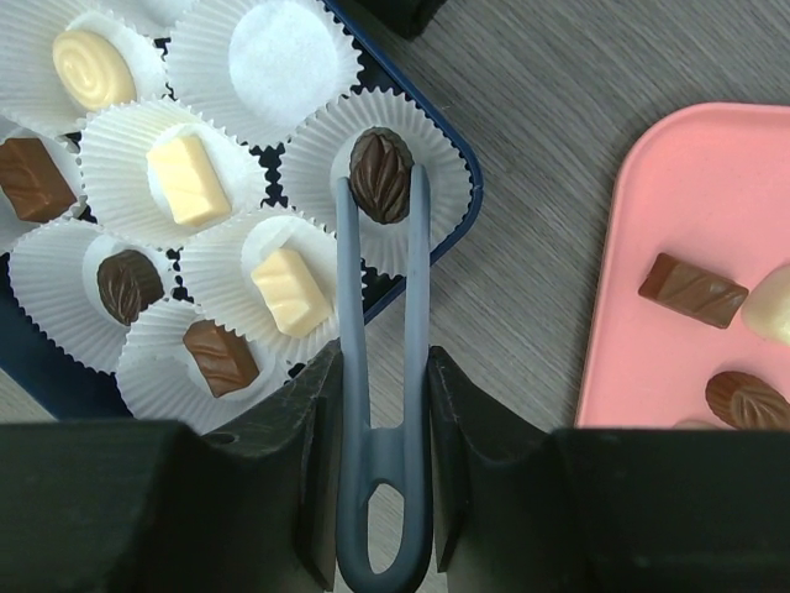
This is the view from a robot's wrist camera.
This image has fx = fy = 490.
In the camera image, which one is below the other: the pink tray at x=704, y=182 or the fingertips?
In the camera image, the fingertips are below the pink tray at x=704, y=182.

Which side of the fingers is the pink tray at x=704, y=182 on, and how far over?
Approximately 5.1 inches right.

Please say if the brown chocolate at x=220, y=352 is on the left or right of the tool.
Confirmed: left.

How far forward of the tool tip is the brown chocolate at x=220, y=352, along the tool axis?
About 1.5 inches, forward only.

